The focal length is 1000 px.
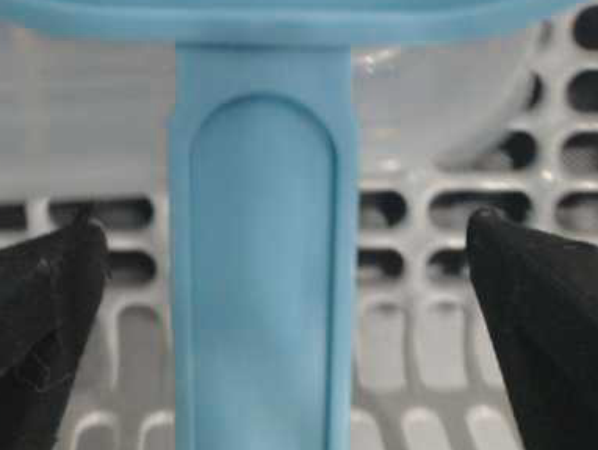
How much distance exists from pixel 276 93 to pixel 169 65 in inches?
0.67

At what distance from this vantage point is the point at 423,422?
0.226 m

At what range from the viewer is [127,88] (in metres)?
0.137

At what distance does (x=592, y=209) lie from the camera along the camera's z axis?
233mm

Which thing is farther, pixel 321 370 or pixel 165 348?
pixel 165 348

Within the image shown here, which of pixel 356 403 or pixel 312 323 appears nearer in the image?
pixel 312 323

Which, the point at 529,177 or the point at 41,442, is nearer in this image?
the point at 41,442

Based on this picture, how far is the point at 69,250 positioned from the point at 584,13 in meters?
0.130

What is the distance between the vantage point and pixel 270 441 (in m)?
0.151

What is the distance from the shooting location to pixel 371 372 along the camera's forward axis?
0.235 m

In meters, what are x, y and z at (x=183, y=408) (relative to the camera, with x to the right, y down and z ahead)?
(-0.017, 0.027, 0.149)

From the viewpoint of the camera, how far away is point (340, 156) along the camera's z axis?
0.134 meters

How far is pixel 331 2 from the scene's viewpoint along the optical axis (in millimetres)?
126

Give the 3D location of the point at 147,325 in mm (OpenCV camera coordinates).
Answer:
(-36, 24, 239)

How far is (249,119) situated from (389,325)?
0.386 feet

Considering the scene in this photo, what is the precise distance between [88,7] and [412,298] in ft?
0.438

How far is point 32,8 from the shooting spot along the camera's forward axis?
122 millimetres

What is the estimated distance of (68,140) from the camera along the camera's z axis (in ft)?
0.459

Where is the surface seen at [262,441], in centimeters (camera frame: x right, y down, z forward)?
(-0.6, 3.3, 15.1)

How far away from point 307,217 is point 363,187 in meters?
0.092
